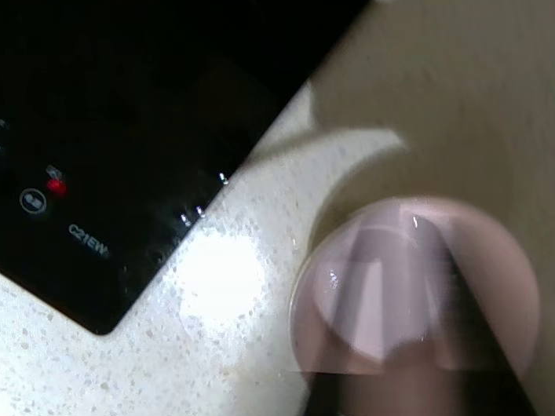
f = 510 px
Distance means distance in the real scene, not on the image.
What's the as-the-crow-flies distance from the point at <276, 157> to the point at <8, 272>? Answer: The point at <8, 272> lies at a distance from the point at <276, 157> of about 15.4 centimetres.
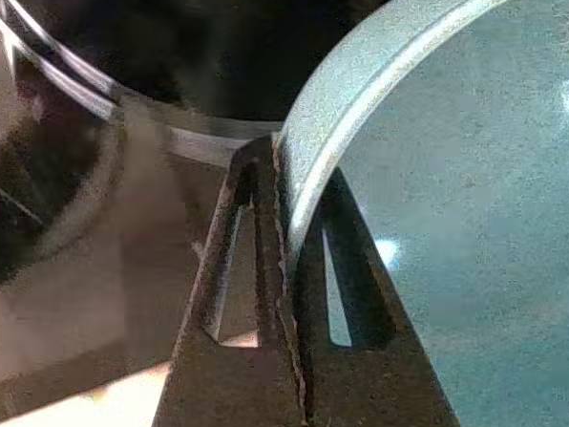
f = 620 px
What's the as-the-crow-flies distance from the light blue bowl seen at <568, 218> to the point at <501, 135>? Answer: The point at <501, 135> lies at a distance from the light blue bowl seen at <568, 218> of about 3.0 centimetres.
